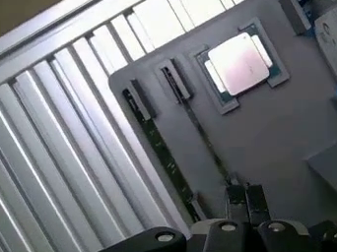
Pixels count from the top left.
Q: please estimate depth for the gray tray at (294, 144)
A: Roughly 32.1cm from the viewpoint.
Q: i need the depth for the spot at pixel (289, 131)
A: Maybe 32.0cm.
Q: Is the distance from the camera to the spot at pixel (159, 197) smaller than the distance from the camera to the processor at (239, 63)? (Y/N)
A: N.
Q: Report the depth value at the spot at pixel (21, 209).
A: The camera is 36.9cm from the spot at pixel (21, 209).
